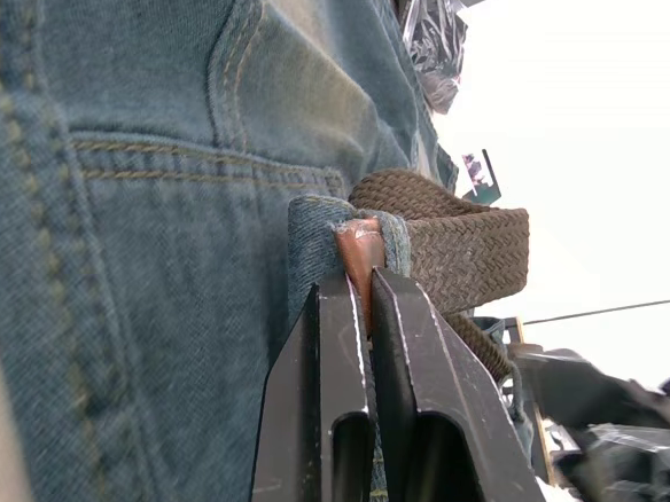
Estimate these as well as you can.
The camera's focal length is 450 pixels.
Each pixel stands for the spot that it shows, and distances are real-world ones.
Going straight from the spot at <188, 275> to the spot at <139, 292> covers 1.5 cm.
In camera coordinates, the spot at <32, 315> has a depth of 6.6 cm.
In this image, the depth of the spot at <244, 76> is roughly 13.7 cm.
